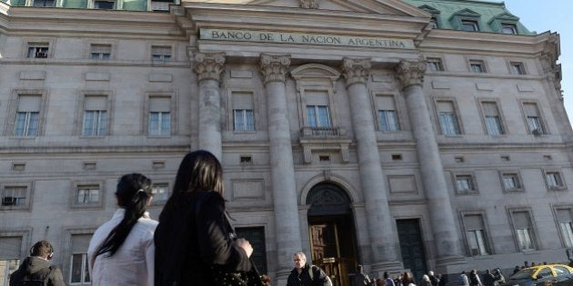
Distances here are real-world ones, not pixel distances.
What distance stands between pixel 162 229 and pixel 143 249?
51cm

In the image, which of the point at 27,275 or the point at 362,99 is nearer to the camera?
the point at 27,275

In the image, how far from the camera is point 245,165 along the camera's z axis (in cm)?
2397

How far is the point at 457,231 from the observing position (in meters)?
25.5

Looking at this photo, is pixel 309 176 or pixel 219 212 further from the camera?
pixel 309 176

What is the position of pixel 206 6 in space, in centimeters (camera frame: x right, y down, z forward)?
(-487, -835, 2497)

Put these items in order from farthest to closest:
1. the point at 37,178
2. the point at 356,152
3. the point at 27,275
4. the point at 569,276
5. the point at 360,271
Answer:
the point at 356,152
the point at 37,178
the point at 569,276
the point at 360,271
the point at 27,275

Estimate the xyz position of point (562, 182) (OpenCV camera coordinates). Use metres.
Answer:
(19.59, 2.78, 28.97)

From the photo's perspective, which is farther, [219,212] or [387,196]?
[387,196]

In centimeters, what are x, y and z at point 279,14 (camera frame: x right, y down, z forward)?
(-44, -833, 2631)

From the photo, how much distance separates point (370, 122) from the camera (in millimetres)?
25750

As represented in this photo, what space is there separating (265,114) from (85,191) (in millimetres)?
11007

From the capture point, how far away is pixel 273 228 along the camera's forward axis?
903 inches

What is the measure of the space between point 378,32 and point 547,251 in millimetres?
18224

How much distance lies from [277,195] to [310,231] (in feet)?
11.9

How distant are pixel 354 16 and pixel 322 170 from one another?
10714 mm

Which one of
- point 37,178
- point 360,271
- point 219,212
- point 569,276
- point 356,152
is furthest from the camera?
point 356,152

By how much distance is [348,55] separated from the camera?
26969 mm

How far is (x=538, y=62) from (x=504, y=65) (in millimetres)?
3302

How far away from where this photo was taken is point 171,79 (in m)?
25.5

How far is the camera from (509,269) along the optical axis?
83.6 feet

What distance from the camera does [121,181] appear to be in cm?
368

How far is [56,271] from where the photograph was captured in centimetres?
614
